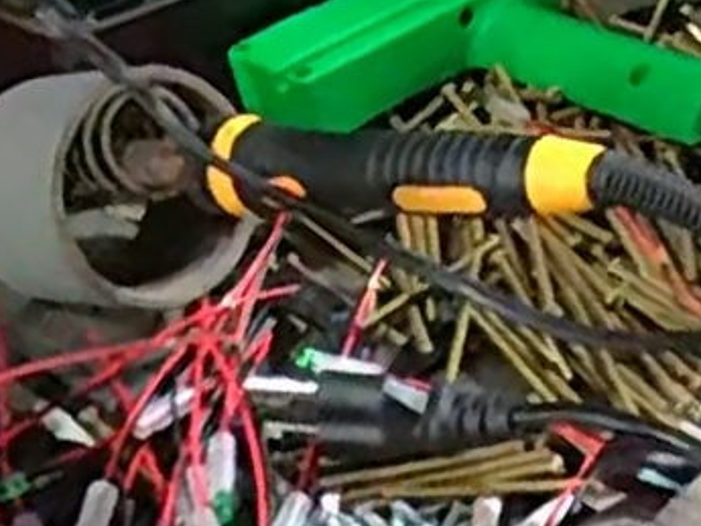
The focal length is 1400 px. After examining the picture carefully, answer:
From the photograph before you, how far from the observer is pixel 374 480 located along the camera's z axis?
0.368 metres

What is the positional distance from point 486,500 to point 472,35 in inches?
7.36

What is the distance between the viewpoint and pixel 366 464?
371mm

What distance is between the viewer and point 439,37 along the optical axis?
1.584 feet

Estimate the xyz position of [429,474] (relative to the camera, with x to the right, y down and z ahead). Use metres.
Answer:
(0.021, 0.055, 0.366)

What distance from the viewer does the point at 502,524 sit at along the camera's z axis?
0.352 metres

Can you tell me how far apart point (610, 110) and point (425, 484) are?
0.146 m

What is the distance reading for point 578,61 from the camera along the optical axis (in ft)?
1.494

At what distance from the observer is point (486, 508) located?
356mm

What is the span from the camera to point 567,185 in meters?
0.286

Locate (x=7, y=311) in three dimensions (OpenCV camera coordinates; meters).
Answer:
(-0.098, 0.014, 0.415)

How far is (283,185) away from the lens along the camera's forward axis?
0.332 meters

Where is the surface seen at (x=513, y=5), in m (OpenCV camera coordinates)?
(0.056, -0.089, 0.481)

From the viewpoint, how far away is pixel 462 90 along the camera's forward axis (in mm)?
486

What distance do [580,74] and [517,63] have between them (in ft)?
0.090
